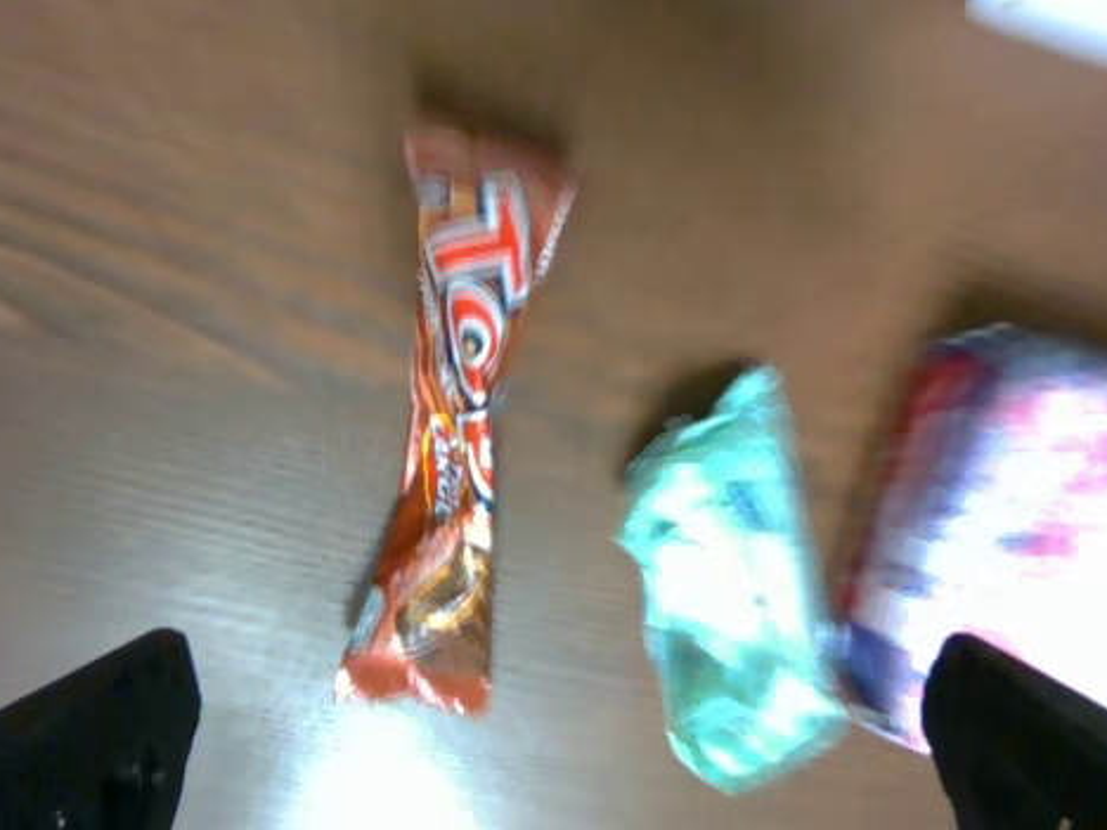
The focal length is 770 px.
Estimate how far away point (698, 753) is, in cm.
23.5
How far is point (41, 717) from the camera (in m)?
0.072
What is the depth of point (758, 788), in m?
0.283
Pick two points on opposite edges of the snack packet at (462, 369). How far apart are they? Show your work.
Actual span ≈ 17.3 cm
Opposite edges: (420, 699), (492, 138)
Apparent span = √((492 − 420)² + (699 − 138)²) = 566 px
